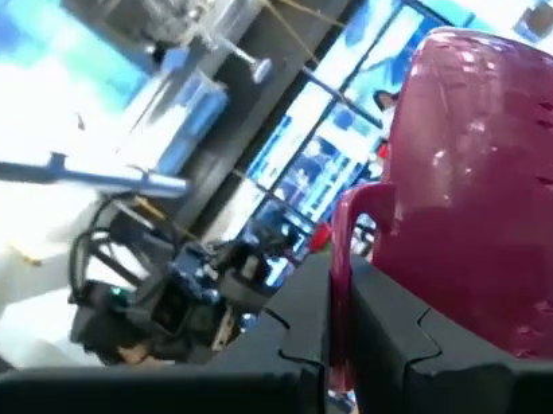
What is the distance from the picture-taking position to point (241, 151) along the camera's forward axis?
4798mm

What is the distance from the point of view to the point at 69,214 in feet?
12.592

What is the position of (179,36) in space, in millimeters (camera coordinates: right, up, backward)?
(-894, 1580, -4112)

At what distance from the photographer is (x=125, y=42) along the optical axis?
138.92 inches

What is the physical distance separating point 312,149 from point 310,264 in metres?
4.696

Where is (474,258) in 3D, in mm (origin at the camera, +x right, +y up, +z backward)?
(45, -12, -97)

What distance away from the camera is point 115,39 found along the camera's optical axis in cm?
334.6

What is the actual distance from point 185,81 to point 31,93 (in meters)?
1.702

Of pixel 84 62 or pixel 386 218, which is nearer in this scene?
pixel 386 218

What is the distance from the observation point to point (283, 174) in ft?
15.625

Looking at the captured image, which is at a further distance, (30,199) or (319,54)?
(319,54)

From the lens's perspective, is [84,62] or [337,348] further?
[84,62]

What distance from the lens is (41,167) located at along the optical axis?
2760 millimetres

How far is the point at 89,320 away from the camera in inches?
16.99

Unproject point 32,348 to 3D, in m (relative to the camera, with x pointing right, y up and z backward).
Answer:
(-1.904, -1.113, -3.548)

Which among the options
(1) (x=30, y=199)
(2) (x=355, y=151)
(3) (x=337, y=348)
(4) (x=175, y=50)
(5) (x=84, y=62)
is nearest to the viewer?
(3) (x=337, y=348)

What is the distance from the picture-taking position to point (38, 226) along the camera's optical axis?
3622 mm

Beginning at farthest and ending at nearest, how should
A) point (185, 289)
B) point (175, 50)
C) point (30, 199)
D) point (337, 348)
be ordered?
point (175, 50) → point (30, 199) → point (185, 289) → point (337, 348)

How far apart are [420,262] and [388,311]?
0.100ft

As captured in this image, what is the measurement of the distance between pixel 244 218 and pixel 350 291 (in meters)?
4.706

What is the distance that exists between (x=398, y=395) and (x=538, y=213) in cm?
5.8

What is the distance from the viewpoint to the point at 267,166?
15.707ft

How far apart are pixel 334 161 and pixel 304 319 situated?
15.434ft
